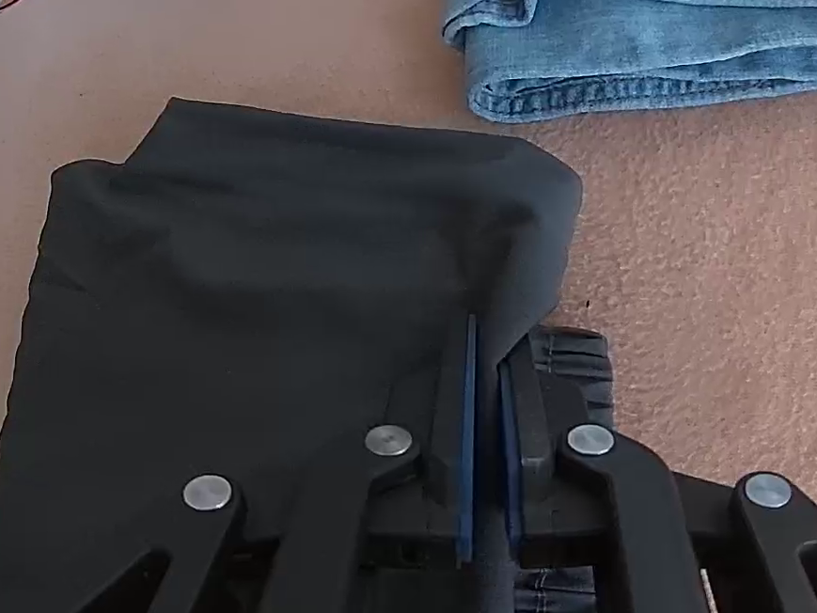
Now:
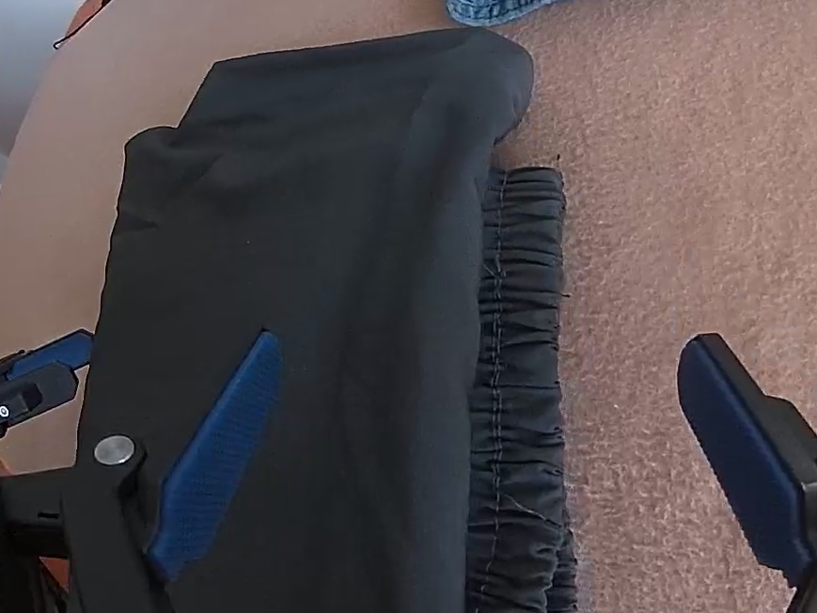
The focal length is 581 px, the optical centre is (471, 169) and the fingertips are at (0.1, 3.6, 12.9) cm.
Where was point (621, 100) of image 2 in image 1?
[665, 246]
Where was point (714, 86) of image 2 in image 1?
[766, 246]
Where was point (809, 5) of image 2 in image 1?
out of view
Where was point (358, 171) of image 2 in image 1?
[364, 296]
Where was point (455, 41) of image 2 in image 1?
[492, 153]
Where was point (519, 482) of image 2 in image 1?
out of view
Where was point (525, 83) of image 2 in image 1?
[565, 220]
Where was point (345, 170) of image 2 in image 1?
[346, 291]
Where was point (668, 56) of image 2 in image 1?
[719, 202]
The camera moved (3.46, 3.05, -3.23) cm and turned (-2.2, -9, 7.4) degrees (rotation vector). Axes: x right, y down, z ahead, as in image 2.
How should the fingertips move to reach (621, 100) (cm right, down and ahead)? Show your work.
Match in image 1: (665, 246)
Lens distortion: small
Without the rotation = (665, 246) rotated by (2.2, 9, -7.4) degrees = (779, 195)
Parallax in x = 779 - 621 = 158 px
Pixels from centre = 779 - 471 = 308 px
Depth = (focal length * move right - pixels from centre * move ahead) / parallax = (581 * 3.46 - 308 * (-3.23)) / 158 = (2010.26 - (-994.84)) / 158 = 3005.1 / 158 = 19.0 cm
Right of the camera ~ 5.1 cm
Down from the camera ~ -2.3 cm
Offset = (right, down, depth) - fingertips = (5.1, -2.3, 19.0) - (0.1, 3.6, 12.9) = (5.0, -5.9, 6.1) cm
Between the fingers? no
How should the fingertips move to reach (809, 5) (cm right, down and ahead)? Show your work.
Match in image 1: out of view, so can't triangulate
Estimated depth ~ 16.5 cm
Right of the camera ~ 11.3 cm
Down from the camera ~ -5.5 cm
Offset = (right, down, depth) - fingertips = (11.3, -5.5, 16.5) - (0.1, 3.6, 12.9) = (11.2, -9.1, 3.6) cm
Between the fingers? no
